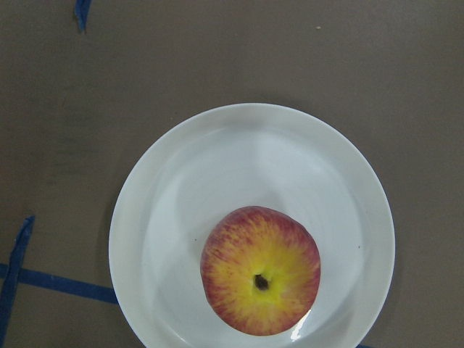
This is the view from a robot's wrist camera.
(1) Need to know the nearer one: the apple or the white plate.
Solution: the apple
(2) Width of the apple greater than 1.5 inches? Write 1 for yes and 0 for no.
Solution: 1
